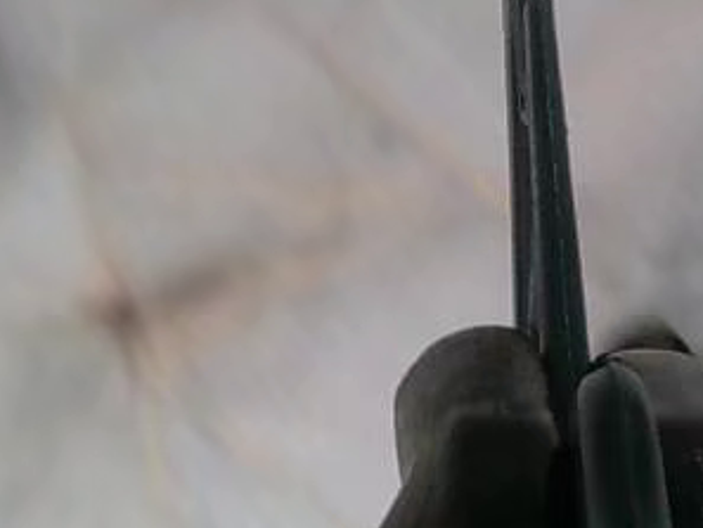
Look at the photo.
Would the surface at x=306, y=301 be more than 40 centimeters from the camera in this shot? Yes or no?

Yes.

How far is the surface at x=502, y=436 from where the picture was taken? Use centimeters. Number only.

7.2

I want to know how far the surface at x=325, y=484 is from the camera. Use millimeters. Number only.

674

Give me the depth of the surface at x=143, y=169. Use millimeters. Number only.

682

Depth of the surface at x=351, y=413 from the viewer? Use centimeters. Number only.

66.8

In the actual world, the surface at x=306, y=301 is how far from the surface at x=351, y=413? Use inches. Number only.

3.2

